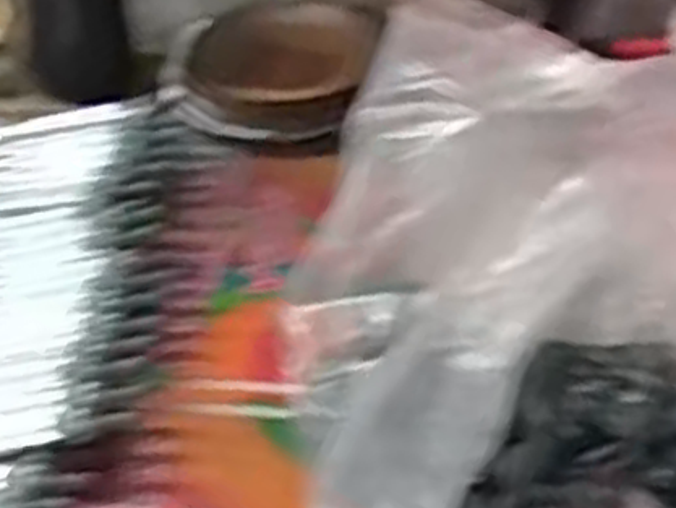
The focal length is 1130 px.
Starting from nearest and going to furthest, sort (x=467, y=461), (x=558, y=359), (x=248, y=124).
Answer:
1. (x=467, y=461)
2. (x=558, y=359)
3. (x=248, y=124)

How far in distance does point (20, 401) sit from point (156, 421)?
0.182 ft

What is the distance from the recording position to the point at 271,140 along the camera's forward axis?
2.094 ft

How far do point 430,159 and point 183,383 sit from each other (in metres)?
0.143

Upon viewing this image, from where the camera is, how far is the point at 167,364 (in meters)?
0.480

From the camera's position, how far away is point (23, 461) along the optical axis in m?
0.425

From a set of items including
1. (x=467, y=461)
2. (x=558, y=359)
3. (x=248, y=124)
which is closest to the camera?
(x=467, y=461)

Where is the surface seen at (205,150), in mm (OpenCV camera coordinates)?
(-72, -56, 614)

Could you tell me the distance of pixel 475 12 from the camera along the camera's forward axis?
1.734 ft

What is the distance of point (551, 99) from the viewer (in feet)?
1.584

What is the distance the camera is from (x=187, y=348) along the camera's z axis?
0.498 meters

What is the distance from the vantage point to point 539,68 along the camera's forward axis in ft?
1.591

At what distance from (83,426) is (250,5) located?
0.349 m

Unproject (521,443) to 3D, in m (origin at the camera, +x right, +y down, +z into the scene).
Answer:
(0.071, 0.073, 0.434)

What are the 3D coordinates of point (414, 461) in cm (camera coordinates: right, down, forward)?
(2.8, 7.6, 40.8)

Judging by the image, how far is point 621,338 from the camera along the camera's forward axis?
19.72 inches

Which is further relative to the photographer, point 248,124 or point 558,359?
point 248,124

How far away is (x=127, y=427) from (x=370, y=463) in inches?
4.07

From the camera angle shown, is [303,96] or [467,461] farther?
[303,96]

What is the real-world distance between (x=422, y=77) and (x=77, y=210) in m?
0.183

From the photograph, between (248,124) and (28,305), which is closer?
(28,305)

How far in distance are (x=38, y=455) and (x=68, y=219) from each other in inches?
5.99

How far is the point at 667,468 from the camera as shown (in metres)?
0.435
